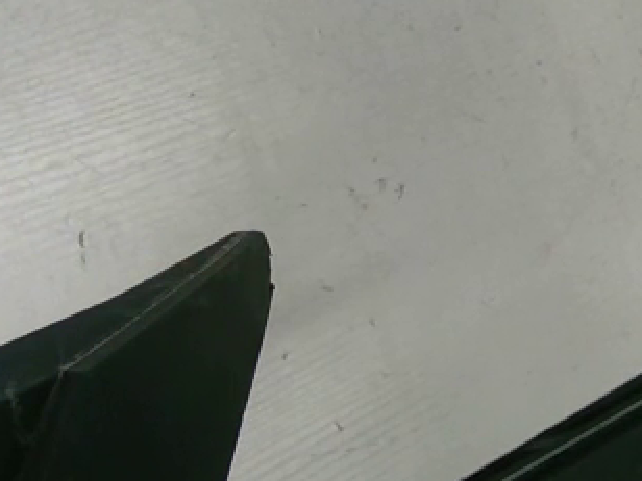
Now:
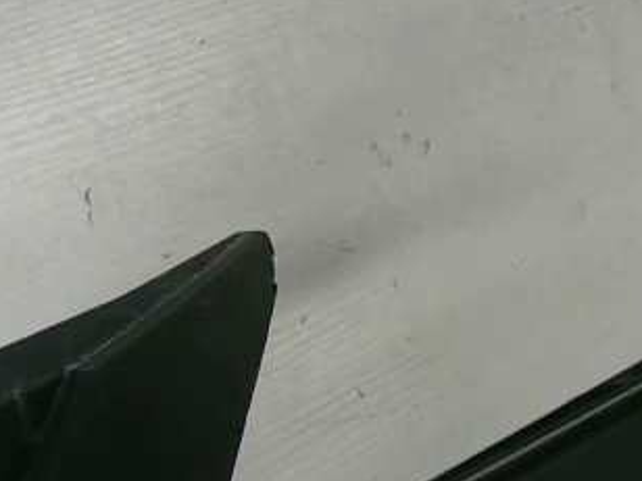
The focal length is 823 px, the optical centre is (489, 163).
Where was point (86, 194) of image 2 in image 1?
[80, 236]
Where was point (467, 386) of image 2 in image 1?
[442, 419]
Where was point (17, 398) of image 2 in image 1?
on the gripper
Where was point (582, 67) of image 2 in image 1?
[545, 117]
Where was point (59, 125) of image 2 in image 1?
[57, 172]
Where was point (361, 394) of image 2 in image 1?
[341, 428]
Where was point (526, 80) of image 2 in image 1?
[493, 129]
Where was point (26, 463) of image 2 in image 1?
on the gripper
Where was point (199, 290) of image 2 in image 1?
on the gripper
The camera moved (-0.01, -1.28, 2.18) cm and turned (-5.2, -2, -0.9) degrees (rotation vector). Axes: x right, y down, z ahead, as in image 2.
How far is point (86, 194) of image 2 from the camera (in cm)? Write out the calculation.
Match in image 1: (80, 236)
Lens distortion: small
With the camera's turn undone = (80, 236) rotated by (5.2, 2, 0.9) degrees = (116, 154)
Shift in y = 154 - 194 = -40 px
Pixels from centre = 154 - 163 = -9 px
Depth = (focal length * move down - pixels from centre * move ahead) / shift = (823 * (-1.28) - (-9) * 2.18) / (-40) = (-1053.44 - (-19.62)) / (-40) = -1033.82 / (-40) = 25.8 cm
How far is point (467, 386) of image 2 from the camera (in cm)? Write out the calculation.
Match in image 1: (442, 419)
Lens distortion: small
With the camera's turn undone = (442, 419) rotated by (5.2, 2, 0.9) degrees = (468, 338)
Shift in y = 338 - 386 = -48 px
Pixels from centre = 338 - 163 = 175 px
Depth = (focal length * move down - pixels from centre * move ahead) / shift = (823 * (-1.28) - 175 * 2.18) / (-48) = (-1053.44 - 381.5) / (-48) = -1434.94 / (-48) = 29.9 cm
